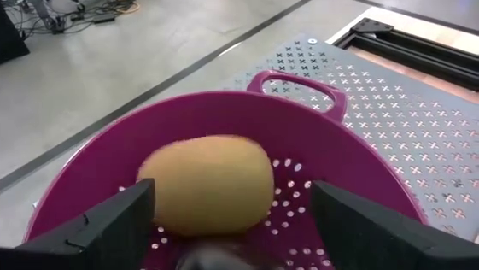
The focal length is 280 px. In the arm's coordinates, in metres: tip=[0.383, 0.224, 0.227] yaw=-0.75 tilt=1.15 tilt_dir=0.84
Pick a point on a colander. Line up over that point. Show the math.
Colander: at (317, 151)
Where the gripper would land: (229, 264)
Gap right in the image ≈ 0.047 m
Gap up in the image ≈ 0.036 m
Image right, in the arm's axes = (cos(yaw), sin(yaw)) = (cos(-0.75), sin(-0.75)) = (0.732, -0.682)
Image up, in the arm's axes = (-sin(yaw), cos(yaw)) = (0.682, 0.732)
Move = gap right × image right + gap up × image up = 0.047 × (0.732, -0.682) + 0.036 × (0.682, 0.732) = (0.059, -0.006) m
Target = tip + move = (0.383, 0.224) + (0.059, -0.006) = (0.442, 0.218) m
Distance to move = √(0.059² + (-0.006)²) = 0.059 m
Lined up before the move (within 0.02 m)? 0.059 ≥ 0.02, so no
